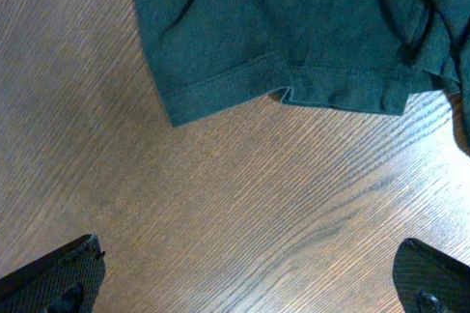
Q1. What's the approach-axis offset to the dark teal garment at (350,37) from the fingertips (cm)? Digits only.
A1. 13.3

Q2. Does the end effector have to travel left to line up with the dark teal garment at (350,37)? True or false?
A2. False.

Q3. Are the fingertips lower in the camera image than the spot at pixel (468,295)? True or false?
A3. False.

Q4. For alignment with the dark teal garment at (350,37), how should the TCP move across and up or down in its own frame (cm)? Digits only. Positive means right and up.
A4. 6.4, 4.7

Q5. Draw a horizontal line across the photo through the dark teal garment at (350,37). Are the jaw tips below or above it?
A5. Below.

